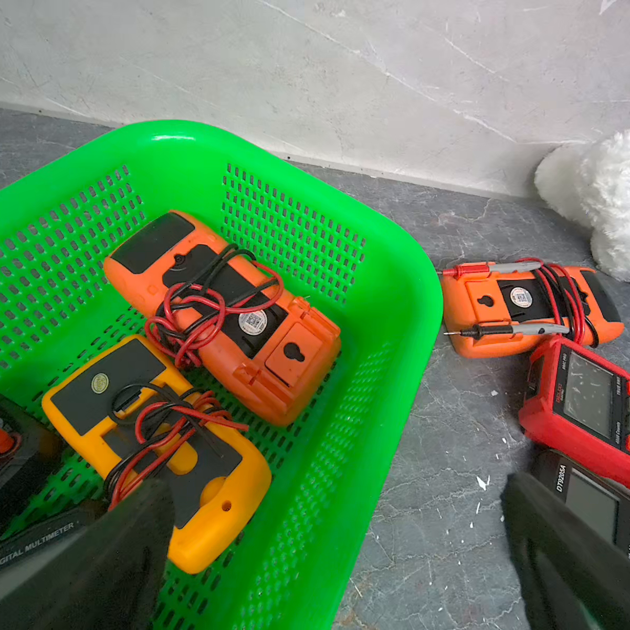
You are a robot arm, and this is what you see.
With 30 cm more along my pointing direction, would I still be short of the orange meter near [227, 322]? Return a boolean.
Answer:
False
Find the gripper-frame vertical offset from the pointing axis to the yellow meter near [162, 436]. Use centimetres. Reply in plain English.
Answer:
The TCP, moving up or down in gripper coordinates to center on the yellow meter near [162, 436], needs to go 6.7 cm down.
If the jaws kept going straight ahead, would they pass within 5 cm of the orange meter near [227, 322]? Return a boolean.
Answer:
False
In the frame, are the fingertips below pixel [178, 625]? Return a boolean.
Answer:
False.
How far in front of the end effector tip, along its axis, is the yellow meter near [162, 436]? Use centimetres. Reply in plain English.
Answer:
To be level with the yellow meter near [162, 436], the gripper must still advance 8.4 cm.
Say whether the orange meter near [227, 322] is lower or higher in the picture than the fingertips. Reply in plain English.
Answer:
The orange meter near [227, 322] is higher in the picture.
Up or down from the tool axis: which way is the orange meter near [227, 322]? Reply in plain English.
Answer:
For pointing at the orange meter near [227, 322], the required vertical shift in the tool frame is down.
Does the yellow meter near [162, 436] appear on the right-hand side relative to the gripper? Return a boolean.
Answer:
False
